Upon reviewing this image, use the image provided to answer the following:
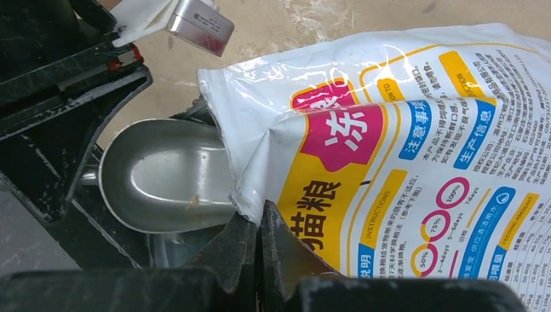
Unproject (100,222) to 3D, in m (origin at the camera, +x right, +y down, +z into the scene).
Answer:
(-0.193, 0.074, 0.400)

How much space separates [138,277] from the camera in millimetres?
33

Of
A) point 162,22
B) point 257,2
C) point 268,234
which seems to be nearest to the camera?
point 268,234

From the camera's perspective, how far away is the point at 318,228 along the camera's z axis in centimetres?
17.3

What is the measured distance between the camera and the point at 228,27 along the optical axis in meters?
0.24

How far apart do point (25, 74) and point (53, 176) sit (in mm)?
72

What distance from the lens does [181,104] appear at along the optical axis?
0.40 m

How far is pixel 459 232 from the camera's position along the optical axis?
0.20m

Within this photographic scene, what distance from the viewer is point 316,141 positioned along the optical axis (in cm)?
15.6

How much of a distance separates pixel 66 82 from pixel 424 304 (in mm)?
213

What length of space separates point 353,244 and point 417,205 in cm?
3.9

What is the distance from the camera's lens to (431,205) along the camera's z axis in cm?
19.3

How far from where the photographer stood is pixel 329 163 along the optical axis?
0.16 metres

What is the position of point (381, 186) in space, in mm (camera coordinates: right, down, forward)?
(50, 14, 178)

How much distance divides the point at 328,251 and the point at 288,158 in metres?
0.05

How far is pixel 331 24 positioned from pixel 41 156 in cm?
29.3

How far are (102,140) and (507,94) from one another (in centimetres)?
38.5

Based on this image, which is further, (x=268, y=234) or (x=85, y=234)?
(x=85, y=234)

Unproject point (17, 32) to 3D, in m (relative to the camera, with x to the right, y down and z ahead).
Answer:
(-0.128, -0.061, 0.177)

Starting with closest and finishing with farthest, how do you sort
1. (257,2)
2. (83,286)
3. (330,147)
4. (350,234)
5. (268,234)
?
(83,286) < (268,234) < (330,147) < (350,234) < (257,2)

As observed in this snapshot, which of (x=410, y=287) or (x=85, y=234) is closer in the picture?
(x=410, y=287)

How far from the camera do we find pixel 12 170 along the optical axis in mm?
209
